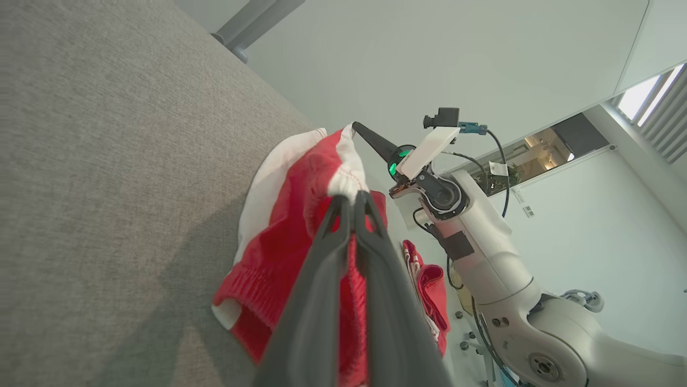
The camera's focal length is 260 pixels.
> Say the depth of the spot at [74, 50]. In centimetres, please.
13 centimetres
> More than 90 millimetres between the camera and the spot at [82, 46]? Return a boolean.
true
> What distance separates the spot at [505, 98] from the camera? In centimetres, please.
89 centimetres
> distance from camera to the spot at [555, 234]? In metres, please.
3.13 metres
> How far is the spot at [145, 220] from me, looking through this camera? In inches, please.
5 inches
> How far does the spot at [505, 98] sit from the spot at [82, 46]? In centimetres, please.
106 centimetres
